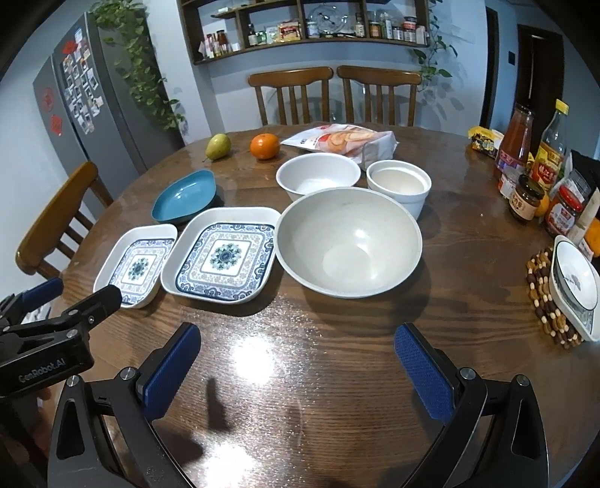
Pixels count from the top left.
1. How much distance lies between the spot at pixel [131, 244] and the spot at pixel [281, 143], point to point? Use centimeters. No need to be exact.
It comes to 37 cm.
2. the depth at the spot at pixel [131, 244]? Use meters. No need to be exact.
0.33 m.
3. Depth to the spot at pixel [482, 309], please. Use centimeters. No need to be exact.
Around 19 cm.
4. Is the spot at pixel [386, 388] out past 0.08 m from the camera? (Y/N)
Y
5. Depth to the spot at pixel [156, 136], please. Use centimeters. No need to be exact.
Roughly 107 cm from the viewpoint.
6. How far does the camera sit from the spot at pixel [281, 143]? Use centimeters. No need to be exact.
Estimated at 46 cm.
